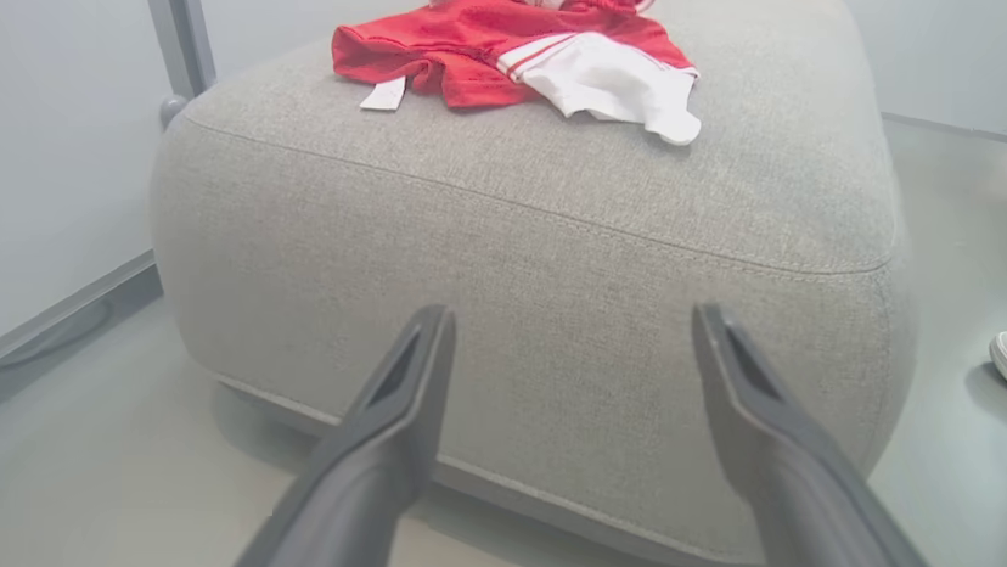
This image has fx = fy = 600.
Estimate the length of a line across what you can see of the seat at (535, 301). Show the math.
Real size ≈ 54.2 cm
Edge pixels: (217, 378), (904, 214)
Size in the image = sqrt((904 - 217)^2 + (378 - 214)^2) = 706 px
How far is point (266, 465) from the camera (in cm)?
57.4
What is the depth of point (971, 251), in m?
1.043
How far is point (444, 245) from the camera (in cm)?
35.9
